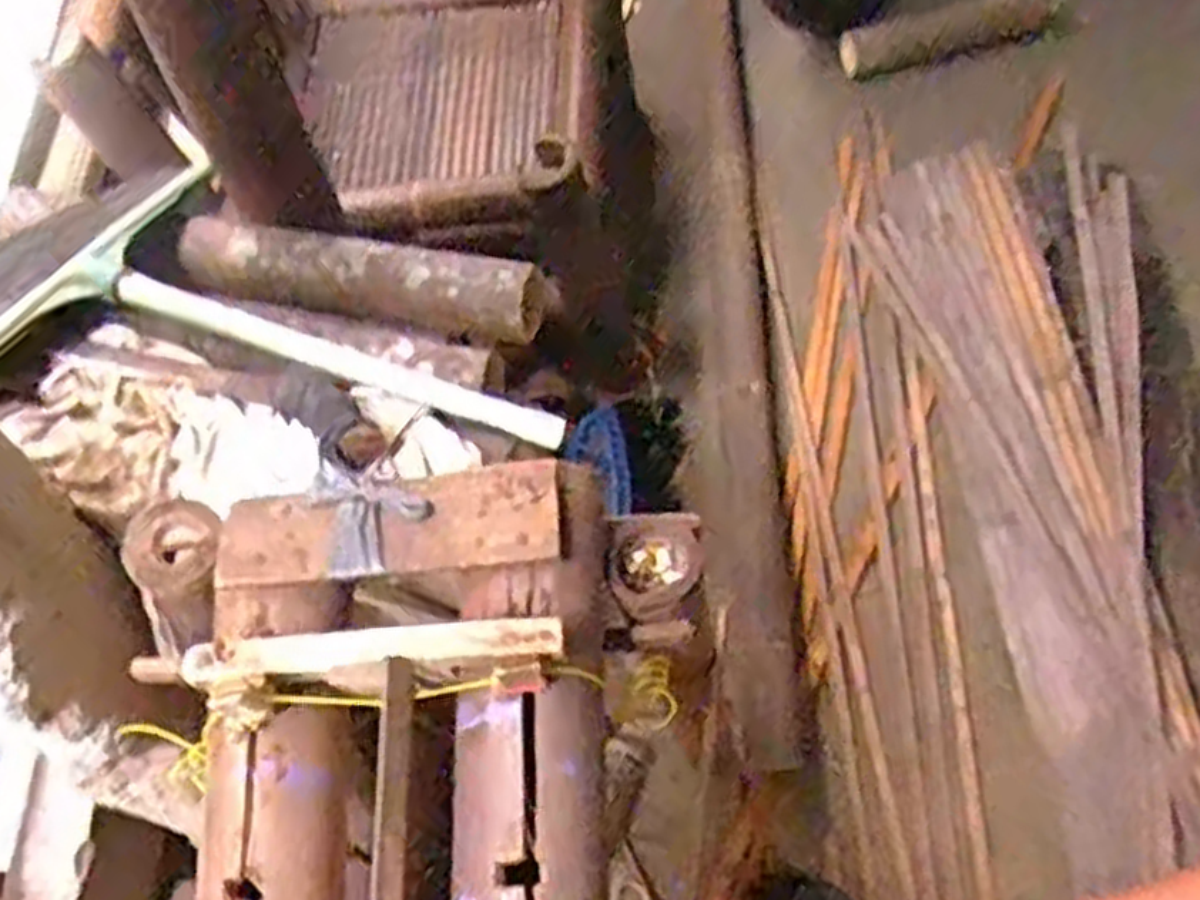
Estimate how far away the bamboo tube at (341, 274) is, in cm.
97.6
